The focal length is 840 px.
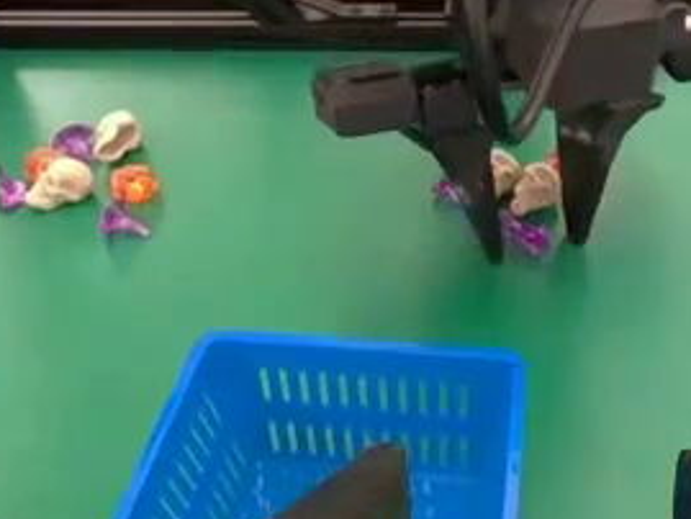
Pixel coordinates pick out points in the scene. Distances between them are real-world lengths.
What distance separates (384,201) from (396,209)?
1.1cm

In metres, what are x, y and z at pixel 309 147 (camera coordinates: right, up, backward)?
(-0.019, 0.064, -0.501)

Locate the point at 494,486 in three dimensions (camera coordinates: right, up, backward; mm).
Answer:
(48, -73, -258)

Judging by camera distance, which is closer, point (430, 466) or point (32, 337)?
point (430, 466)

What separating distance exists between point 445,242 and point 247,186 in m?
0.12

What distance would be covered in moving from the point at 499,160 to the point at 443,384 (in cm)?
19.3

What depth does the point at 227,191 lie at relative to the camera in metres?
0.47

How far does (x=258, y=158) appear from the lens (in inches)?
19.58

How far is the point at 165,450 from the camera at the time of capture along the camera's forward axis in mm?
259

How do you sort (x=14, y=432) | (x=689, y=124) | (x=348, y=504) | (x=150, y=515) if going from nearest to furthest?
(x=348, y=504) < (x=150, y=515) < (x=14, y=432) < (x=689, y=124)

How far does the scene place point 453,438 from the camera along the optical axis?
294mm

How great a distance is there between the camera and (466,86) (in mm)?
349

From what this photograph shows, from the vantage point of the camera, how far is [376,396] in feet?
0.96

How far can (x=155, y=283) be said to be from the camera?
0.42m

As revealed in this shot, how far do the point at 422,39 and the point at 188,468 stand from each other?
39.2cm

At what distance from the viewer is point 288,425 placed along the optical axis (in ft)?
1.01

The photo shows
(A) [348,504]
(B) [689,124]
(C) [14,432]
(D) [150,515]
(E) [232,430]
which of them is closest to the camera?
(A) [348,504]

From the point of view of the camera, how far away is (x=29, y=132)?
0.54 metres

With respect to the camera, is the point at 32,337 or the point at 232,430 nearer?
the point at 232,430

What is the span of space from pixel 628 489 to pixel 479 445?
0.06 meters

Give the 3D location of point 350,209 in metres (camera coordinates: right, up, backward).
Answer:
(0.004, 0.026, -0.449)

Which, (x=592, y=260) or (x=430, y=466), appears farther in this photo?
(x=592, y=260)

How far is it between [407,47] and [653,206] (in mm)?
229
